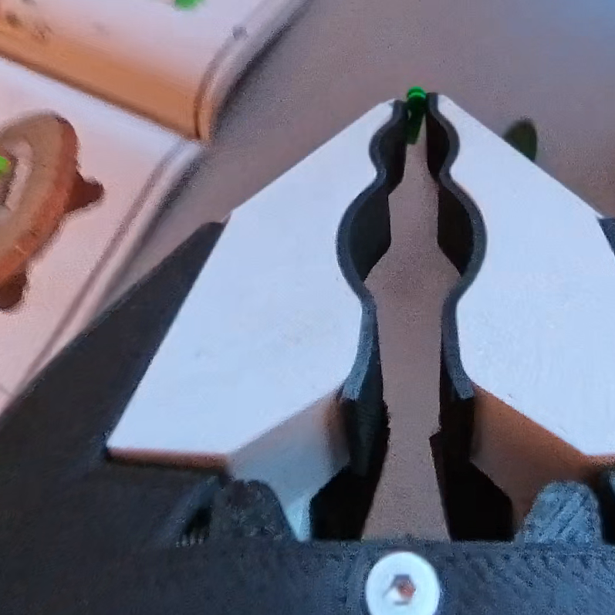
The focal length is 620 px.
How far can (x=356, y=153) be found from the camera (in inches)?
4.27

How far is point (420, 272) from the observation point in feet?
0.635

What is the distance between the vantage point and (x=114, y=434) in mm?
76

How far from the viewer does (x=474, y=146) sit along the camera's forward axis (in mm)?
106

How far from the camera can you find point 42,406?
0.081 meters
